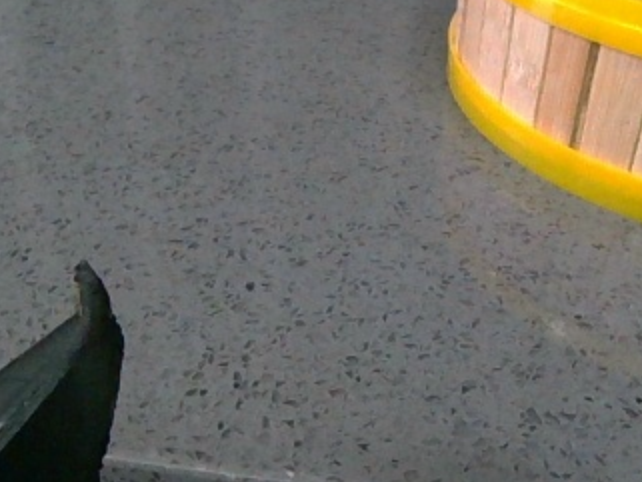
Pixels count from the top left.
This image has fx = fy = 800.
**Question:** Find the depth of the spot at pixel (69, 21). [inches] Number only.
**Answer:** 14.1

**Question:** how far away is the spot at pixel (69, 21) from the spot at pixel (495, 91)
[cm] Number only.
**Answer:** 20.2

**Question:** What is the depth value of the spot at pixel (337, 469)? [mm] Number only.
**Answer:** 171

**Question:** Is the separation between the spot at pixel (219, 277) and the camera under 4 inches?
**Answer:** no

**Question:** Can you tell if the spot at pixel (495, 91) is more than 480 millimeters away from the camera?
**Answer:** no

